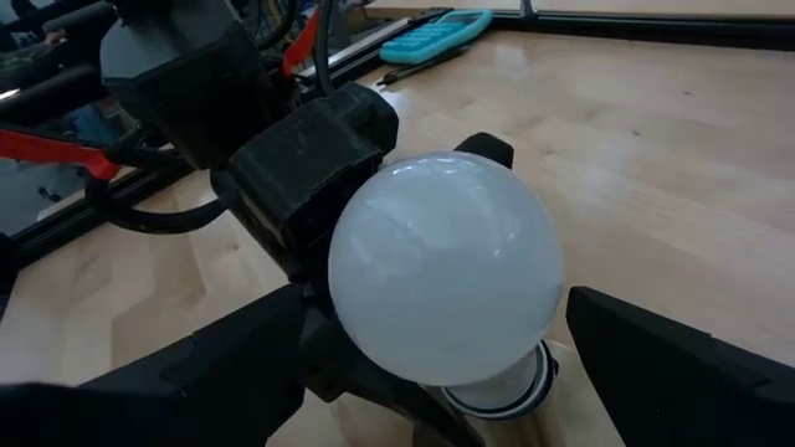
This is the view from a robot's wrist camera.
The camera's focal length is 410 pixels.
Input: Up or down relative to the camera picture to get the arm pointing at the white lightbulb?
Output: Nudge it up.
